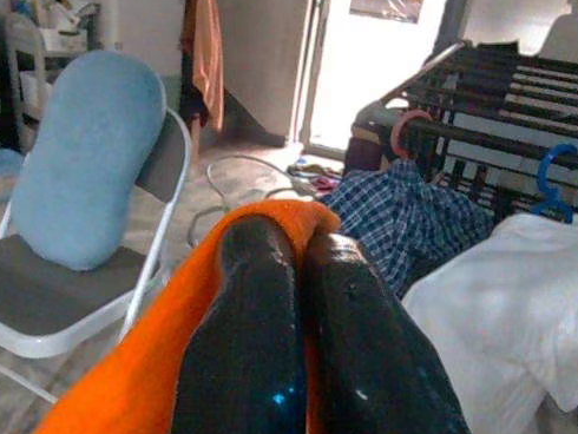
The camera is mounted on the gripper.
Going by depth from the camera, is the blue cushion near (x=92, y=155) the nearer one relative to the spot at pixel (x=419, y=289)? Return a boolean.
false
Which is the closer of the two, the spot at pixel (x=346, y=280) or the spot at pixel (x=572, y=159)? Reply in plain English.
That would be the spot at pixel (x=346, y=280).
For this photo, is the spot at pixel (x=197, y=304) or the spot at pixel (x=261, y=271) closer to the camera? Reply in plain English.
the spot at pixel (x=261, y=271)
Camera-to-spot at pixel (x=395, y=153) range? Reply in plain English.
Looks like 76.3 centimeters.
How far from the blue cushion near (x=92, y=155) is the spot at pixel (x=475, y=235)? Reply in plain English.
They're about 74.2 centimeters apart.
Let me know whether the spot at pixel (x=475, y=235) is farther from the camera than 200 centimeters. Return a boolean.
false
